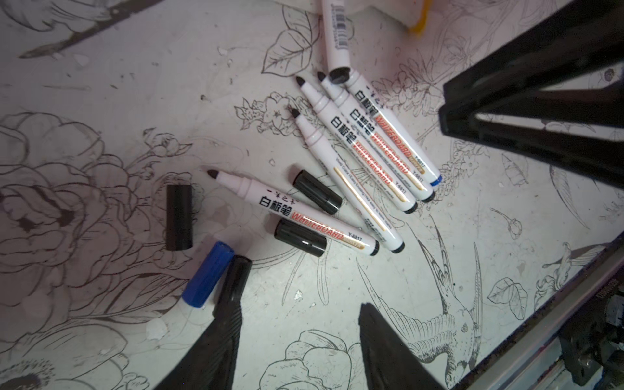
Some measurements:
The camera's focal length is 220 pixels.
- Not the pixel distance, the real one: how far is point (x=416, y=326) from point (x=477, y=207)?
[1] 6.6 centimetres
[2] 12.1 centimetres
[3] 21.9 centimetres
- [2] 12.1 centimetres
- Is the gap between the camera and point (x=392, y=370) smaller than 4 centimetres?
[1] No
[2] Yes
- [1] No
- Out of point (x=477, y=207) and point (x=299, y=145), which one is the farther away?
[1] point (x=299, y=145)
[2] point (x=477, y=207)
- [2] point (x=477, y=207)
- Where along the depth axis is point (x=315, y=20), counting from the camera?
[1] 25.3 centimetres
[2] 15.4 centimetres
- [2] 15.4 centimetres
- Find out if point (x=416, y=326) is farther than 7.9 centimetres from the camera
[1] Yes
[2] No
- [1] Yes
